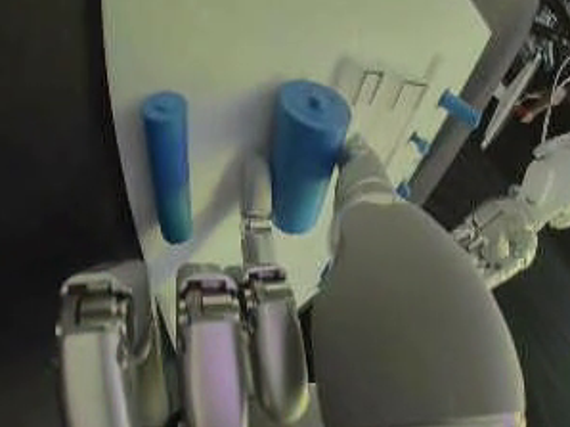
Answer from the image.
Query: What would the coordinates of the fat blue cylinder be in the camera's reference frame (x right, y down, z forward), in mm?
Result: (-2, -30, 108)
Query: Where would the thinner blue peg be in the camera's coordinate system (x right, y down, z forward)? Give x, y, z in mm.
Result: (-45, -18, 74)
